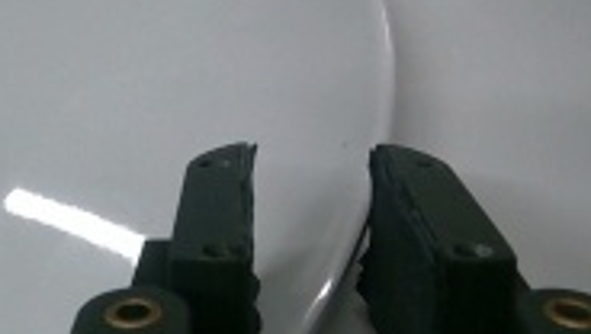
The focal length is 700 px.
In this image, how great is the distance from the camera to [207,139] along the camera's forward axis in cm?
15.9

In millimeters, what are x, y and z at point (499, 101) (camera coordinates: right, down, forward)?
(38, -12, 133)

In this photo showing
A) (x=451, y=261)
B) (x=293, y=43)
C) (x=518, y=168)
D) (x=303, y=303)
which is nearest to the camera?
(x=451, y=261)

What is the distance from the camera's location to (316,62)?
0.480ft

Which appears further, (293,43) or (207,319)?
(293,43)

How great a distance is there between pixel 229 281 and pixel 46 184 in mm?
110

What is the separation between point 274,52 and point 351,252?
0.074 m

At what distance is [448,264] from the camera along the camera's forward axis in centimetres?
7.2

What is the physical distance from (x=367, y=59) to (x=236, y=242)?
0.221ft

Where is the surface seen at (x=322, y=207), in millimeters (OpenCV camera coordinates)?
(4, 6, 111)

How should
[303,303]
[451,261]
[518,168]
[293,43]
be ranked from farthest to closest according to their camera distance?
[293,43], [518,168], [303,303], [451,261]

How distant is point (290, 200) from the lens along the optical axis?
118mm

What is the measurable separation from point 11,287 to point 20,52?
0.073 metres

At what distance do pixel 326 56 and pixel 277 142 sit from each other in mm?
21

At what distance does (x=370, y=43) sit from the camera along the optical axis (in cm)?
13.4

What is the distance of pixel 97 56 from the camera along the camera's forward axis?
0.184 m

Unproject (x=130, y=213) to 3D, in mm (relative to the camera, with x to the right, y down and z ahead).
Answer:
(-37, 10, 155)

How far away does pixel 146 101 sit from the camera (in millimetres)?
172

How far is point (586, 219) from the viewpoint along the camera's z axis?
0.355 feet

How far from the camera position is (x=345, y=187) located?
0.361 feet

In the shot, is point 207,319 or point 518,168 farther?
point 518,168

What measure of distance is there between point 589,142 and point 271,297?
0.201 feet
